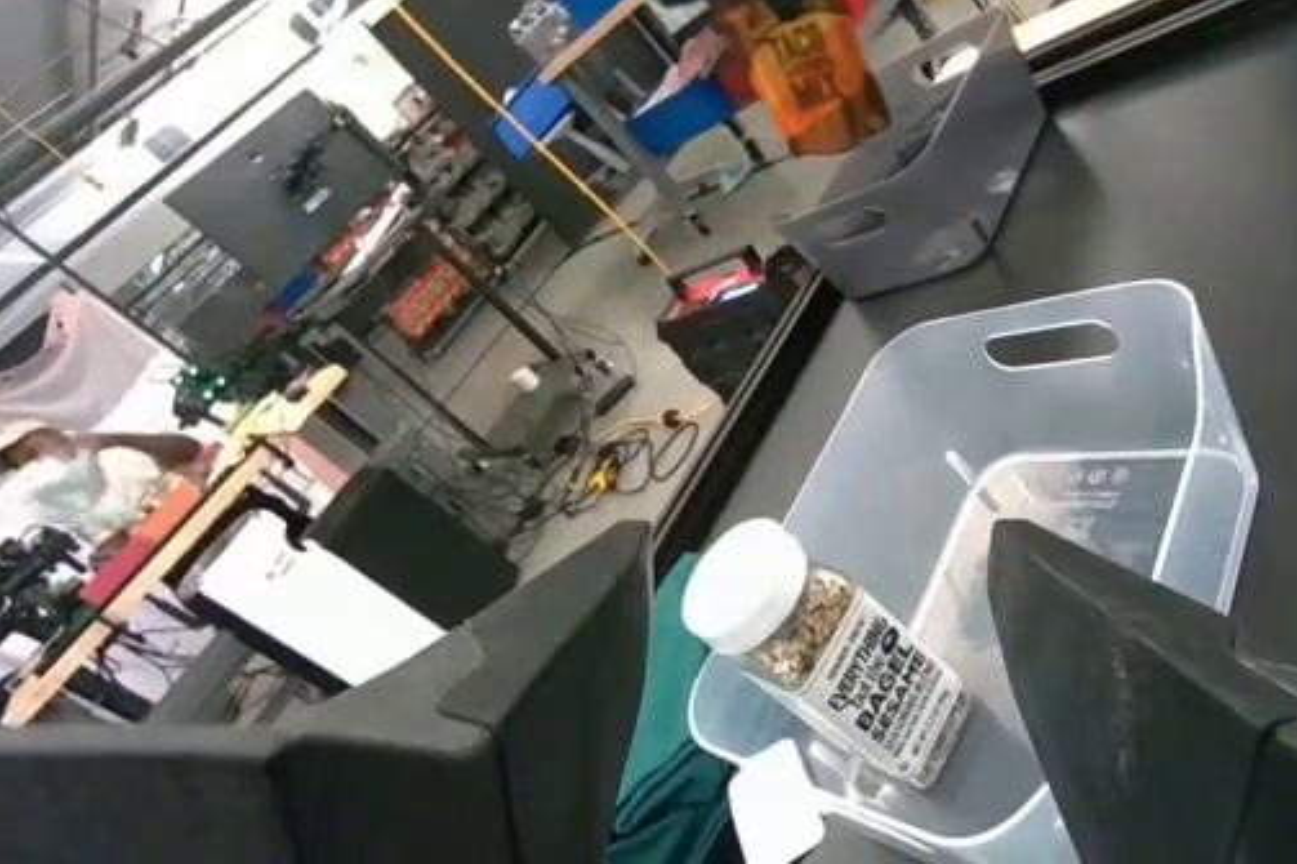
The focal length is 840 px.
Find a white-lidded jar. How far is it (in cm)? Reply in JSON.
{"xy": [777, 609], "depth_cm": 26.4}
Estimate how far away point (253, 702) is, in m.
2.943
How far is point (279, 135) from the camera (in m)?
3.003
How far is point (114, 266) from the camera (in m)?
3.614
